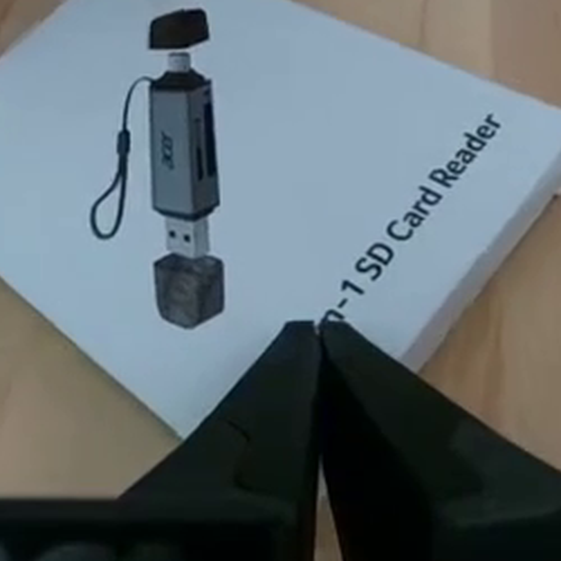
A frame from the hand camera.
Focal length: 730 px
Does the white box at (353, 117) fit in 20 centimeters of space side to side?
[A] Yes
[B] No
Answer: [A]
